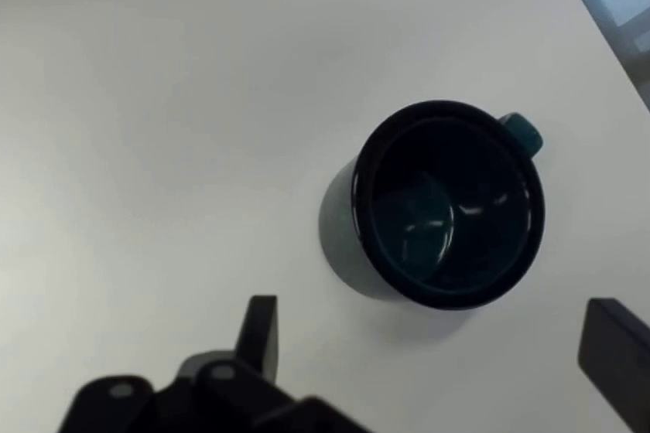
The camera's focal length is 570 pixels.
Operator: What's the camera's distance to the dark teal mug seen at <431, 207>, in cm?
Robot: 35.3 centimetres.
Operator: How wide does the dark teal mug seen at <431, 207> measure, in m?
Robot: Close to 0.128 metres.
